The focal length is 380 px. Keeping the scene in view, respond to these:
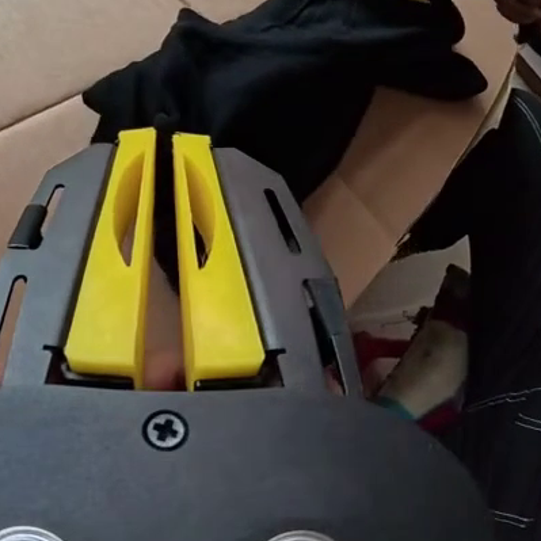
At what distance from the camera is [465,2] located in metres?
0.652

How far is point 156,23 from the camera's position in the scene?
0.349 m

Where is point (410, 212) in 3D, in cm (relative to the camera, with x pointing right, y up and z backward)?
(16.0, 5.7, -43.2)

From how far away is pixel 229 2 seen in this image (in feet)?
1.307

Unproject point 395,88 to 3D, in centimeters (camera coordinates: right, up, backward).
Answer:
(17.8, 22.4, -46.8)

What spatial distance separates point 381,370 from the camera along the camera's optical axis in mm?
1089

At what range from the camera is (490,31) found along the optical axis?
64.7cm

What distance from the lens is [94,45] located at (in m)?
0.314

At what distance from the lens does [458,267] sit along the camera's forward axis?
90.4cm

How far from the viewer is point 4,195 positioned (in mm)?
255

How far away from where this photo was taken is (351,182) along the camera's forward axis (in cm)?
40.4
